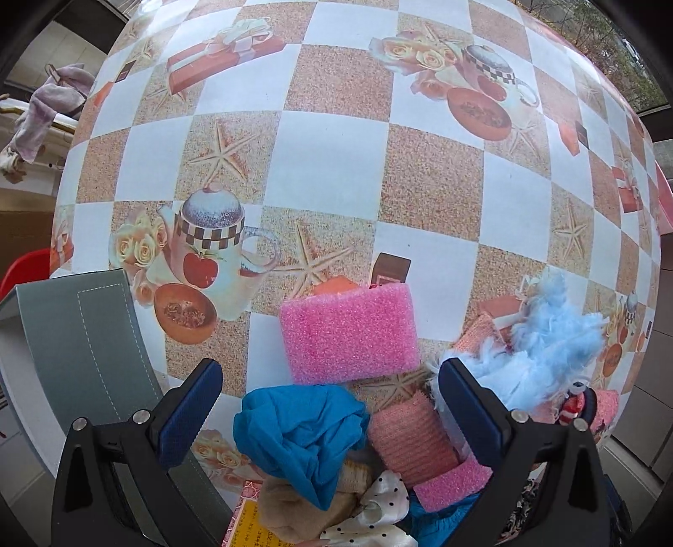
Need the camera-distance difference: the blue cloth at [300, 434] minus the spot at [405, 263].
about -0.042 metres
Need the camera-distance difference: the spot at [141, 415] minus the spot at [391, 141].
about -0.071 metres
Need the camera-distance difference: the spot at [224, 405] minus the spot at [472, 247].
about 0.021 metres
